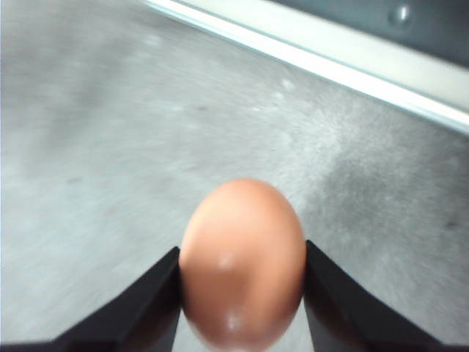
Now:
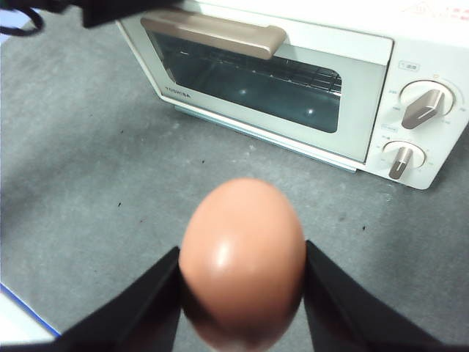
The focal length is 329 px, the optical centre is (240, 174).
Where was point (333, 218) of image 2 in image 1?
[434, 220]
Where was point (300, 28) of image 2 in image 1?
out of view
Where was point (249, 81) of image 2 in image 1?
out of view
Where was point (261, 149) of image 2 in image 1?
[303, 87]
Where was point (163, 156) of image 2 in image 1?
[136, 98]
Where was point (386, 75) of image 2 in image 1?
out of view
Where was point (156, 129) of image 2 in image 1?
[121, 46]
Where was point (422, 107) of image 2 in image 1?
out of view
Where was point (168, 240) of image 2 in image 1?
[155, 247]
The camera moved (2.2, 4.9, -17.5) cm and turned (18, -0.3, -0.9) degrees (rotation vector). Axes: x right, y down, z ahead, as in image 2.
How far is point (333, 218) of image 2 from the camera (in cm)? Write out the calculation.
In image 1: (434, 220)
Lens distortion: small
Without the rotation = (434, 220) rotated by (-18, 0.3, 0.9) degrees = (455, 338)
Parallax in x = 455 − 333 = 122 px
Pixels from centre = 455 − 240 = 215 px
Depth = (focal length × move right − pixels from centre × move ahead) ÷ parallax = (329 × 2.2 − 215 × (-17.5)) ÷ 122 = (723.8 − (-3762.5)) ÷ 122 = 4486.3 ÷ 122 = 36.8 cm
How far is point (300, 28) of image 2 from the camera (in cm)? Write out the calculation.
In image 1: out of view, so can't triangulate
Depth by eye ≈ 25.4 cm
